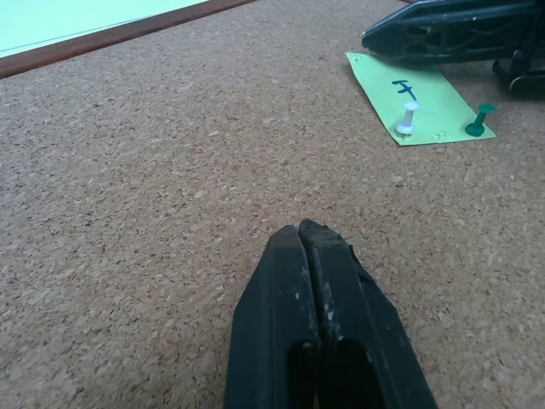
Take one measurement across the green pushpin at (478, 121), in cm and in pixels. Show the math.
Physical size: about 1.4 cm
Edge pixels: (472, 135), (487, 104)
Size in pixels = sqrt((487 - 472)^2 + (135 - 104)^2) = 34 px
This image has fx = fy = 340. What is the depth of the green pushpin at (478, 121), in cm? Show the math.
Depth = focal length * physical size / size in pixels = 340 * 1.4 / 34 = 14.0 cm
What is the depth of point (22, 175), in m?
0.125
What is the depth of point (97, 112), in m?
0.153
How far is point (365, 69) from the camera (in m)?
0.187
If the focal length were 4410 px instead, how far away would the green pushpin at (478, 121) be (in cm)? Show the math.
Depth = focal length * physical size / size in pixels = 4410 * 1.4 / 34 = 181.6 cm
